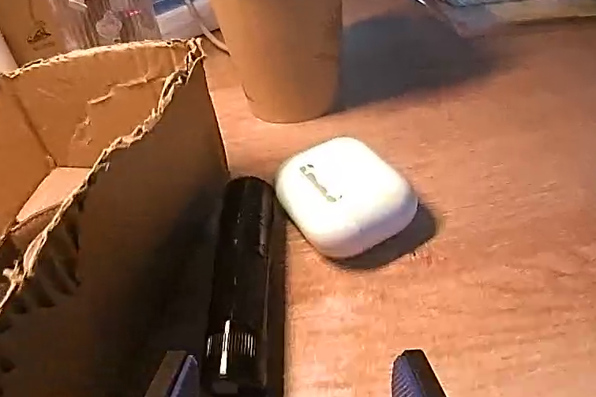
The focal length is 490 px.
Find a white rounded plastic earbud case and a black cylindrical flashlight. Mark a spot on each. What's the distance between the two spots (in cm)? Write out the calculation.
White rounded plastic earbud case: pixel (346, 195), depth ≈ 17.3 cm
Black cylindrical flashlight: pixel (243, 286), depth ≈ 15.7 cm
Gap in the image plane ≈ 4.7 cm
Depth gap = 17.3 − 15.7 = 1.6 cm
Straight-line distance = √(gap in the image plane² + depth gap²) = √(4.7² + 1.6²) = 5.0 cm
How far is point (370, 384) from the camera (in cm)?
14.4
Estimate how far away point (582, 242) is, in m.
0.17
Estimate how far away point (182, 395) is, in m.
0.10
